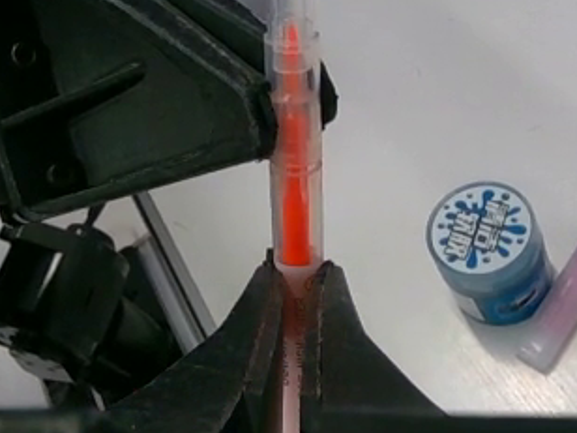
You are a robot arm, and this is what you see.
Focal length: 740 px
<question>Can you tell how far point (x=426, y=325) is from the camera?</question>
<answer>Maybe 478 millimetres.</answer>
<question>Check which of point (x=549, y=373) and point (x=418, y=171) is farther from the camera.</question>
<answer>Point (x=418, y=171) is the farther one.</answer>
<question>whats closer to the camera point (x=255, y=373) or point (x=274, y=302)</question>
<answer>Should be point (x=255, y=373).</answer>
